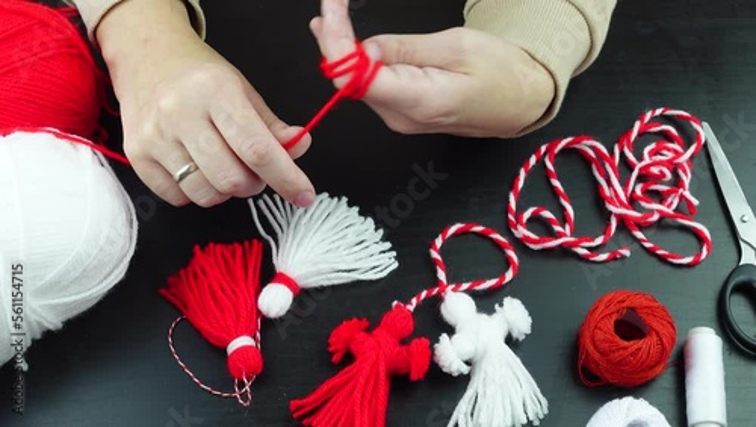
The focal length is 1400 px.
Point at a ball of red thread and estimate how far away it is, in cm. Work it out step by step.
Location: (625, 339)
Opposite edges: (581, 377), (666, 308)
Apparent size = √((666 - 581)² + (377 - 308)²) = 109 px
Physical size ≈ 7.6 cm
Distance from the camera = focal length · physical size / apparent size = 1400 · 7.6 / 109 = 97.6 cm
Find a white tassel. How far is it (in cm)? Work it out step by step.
Location: (318, 247)
Opposite edges: (272, 252), (389, 243)
Apparent size = √((389 - 272)² + (252 - 243)²) = 117 px
Physical size ≈ 8.5 cm
Distance from the camera = focal length · physical size / apparent size = 1400 · 8.5 / 117 = 101.7 cm
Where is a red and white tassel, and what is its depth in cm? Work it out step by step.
Location: (223, 308)
Opposite edges: (212, 244), (241, 403)
Apparent size = √((241 - 212)² + (403 - 244)²) = 162 px
Physical size ≈ 11.5 cm
Distance from the camera = focal length · physical size / apparent size = 1400 · 11.5 / 162 = 99.4 cm
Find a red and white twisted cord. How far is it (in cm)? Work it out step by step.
Location: (617, 197)
Opposite edges: (508, 221), (691, 170)
Apparent size = √((691 - 508)² + (221 - 170)²) = 190 px
Physical size ≈ 14.4 cm
Distance from the camera = focal length · physical size / apparent size = 1400 · 14.4 / 190 = 106.1 cm
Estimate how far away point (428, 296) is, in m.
1.012
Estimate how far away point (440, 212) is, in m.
1.048
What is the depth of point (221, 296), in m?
0.997
